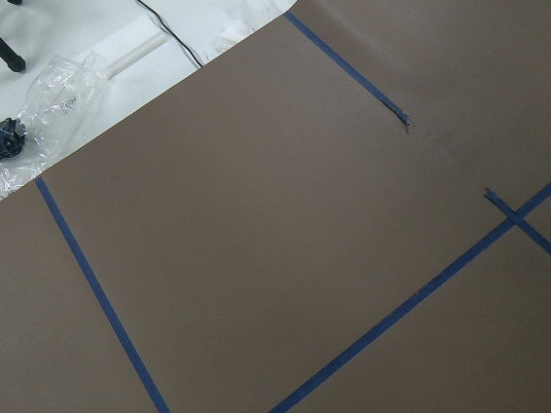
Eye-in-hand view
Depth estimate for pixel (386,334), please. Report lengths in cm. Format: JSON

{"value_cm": 44.8}

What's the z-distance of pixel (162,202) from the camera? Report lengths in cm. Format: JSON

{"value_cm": 53.4}

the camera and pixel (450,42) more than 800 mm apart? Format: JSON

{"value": false}

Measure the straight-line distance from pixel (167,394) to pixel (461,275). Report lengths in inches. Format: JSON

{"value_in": 12.5}

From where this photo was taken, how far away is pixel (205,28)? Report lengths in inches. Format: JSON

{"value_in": 30.6}

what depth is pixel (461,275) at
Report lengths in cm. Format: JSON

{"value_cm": 46.2}

